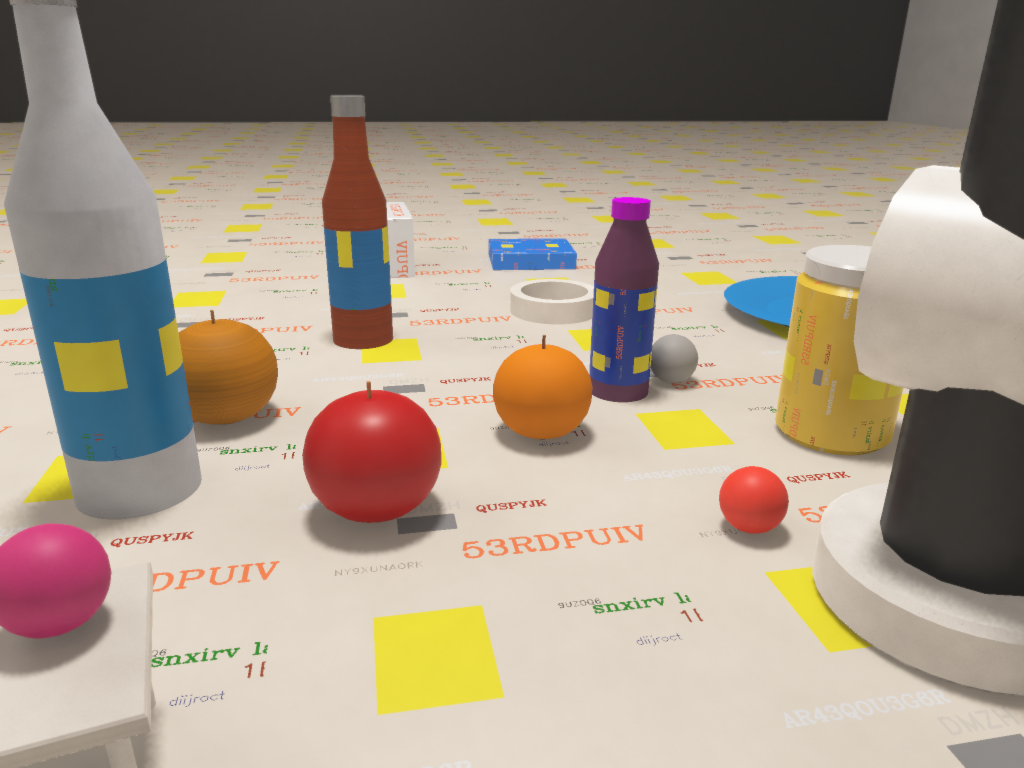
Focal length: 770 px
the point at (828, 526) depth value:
41.0 centimeters
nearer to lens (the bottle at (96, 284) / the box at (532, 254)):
the bottle
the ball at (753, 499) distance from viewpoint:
44.4 centimeters
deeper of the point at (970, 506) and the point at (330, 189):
the point at (330, 189)
